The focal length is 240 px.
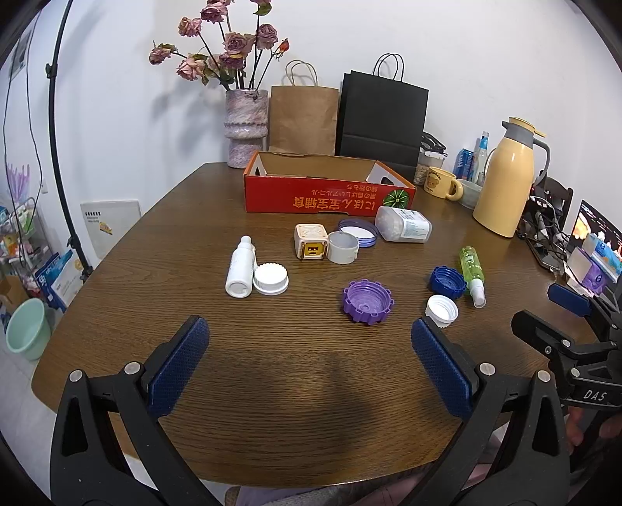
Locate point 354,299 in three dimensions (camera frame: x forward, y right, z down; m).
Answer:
(0.248, 0.048, 0.055)

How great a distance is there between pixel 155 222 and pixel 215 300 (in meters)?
0.237

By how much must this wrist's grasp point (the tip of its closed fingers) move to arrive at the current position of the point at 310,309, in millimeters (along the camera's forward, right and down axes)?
(117, 2, 31)

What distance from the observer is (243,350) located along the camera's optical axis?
196 mm

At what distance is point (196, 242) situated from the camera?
32.9cm

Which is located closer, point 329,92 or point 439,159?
point 329,92

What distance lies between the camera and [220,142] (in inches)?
28.12

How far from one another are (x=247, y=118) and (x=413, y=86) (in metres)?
0.491

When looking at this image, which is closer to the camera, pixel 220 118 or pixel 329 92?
pixel 329 92

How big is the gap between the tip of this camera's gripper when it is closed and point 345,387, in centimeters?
9.8

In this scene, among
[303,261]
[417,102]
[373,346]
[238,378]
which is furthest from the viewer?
[417,102]

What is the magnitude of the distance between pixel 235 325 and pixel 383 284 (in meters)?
0.183

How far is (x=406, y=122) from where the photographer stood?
1.983ft

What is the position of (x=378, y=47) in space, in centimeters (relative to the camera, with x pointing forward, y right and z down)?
(55.2, 22.6, -64.5)

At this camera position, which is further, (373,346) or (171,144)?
(171,144)

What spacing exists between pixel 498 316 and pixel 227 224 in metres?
0.443

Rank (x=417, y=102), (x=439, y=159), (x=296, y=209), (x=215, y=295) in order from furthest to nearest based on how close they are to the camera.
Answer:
(x=439, y=159), (x=417, y=102), (x=296, y=209), (x=215, y=295)

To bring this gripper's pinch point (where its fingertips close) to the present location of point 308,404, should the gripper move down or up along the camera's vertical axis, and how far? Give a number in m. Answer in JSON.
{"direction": "down", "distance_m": 0.089}

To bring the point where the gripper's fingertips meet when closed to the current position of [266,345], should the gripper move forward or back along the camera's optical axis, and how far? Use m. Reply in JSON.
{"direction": "forward", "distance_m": 0.074}

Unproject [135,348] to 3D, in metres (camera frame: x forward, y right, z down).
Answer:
(0.170, -0.167, 0.098)

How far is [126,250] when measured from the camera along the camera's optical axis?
0.956 ft

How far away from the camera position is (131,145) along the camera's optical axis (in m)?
0.670

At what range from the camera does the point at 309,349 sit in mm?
205

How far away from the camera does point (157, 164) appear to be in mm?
728

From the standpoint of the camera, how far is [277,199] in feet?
1.361

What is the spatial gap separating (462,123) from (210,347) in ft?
3.318

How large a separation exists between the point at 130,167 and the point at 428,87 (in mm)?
1156
